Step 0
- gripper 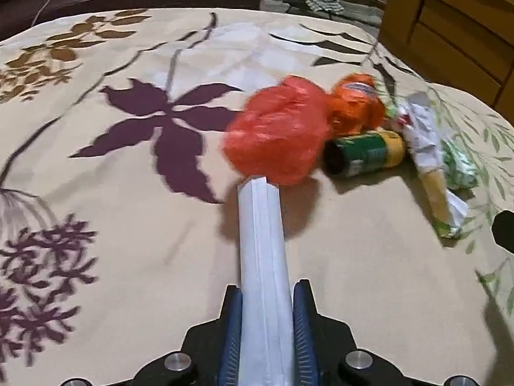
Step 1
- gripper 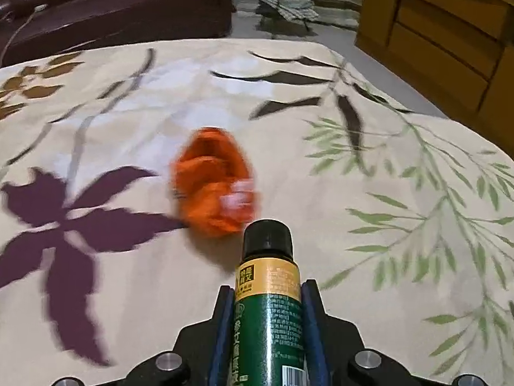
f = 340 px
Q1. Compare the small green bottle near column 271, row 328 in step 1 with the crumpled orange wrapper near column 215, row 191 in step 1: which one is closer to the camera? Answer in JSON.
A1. {"answer": "small green bottle"}

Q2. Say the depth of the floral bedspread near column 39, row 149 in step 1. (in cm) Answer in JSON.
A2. {"answer_cm": 20.5}

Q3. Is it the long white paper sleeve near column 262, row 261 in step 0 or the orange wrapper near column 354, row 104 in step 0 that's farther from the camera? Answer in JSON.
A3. {"answer": "orange wrapper"}

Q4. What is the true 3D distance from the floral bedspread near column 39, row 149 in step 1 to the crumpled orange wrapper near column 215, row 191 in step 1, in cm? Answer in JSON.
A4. {"answer_cm": 15.4}

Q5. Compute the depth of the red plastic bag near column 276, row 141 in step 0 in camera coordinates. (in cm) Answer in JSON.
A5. {"answer_cm": 14.9}

